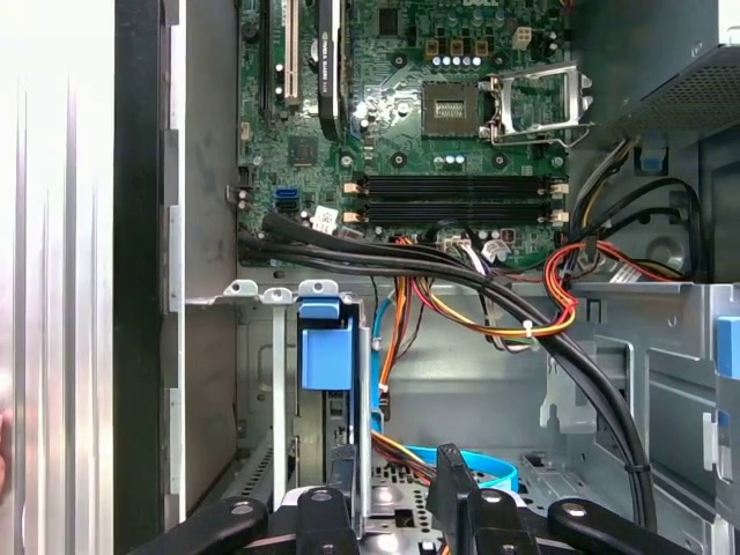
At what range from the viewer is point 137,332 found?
18.4 cm

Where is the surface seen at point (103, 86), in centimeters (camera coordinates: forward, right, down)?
(35.9, -21.2, -15.6)

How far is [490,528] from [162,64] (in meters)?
0.202

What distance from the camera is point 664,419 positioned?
0.742 feet

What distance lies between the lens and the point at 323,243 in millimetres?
271

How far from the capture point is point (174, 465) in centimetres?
19.0

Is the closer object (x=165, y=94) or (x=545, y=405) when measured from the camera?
(x=165, y=94)

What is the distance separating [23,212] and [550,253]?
0.413 m

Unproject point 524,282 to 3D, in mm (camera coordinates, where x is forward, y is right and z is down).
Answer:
(337, 114, 0)

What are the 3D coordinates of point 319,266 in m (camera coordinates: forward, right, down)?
(0.271, -0.030, -0.009)

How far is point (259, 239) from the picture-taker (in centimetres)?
30.4

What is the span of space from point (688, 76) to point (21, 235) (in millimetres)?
464

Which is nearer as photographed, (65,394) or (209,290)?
(209,290)

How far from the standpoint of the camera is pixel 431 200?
1.108 ft

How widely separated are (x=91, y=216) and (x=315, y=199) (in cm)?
18.0

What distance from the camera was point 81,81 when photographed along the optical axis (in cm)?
36.0

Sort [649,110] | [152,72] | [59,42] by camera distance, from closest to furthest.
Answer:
[152,72]
[649,110]
[59,42]

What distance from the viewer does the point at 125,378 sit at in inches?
7.24

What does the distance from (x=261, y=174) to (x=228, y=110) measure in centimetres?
4.9

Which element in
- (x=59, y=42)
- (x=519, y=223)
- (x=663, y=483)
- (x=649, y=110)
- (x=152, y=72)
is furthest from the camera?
(x=59, y=42)

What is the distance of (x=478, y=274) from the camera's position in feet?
0.913

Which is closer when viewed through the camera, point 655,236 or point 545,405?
point 545,405

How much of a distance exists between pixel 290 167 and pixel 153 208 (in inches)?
6.71
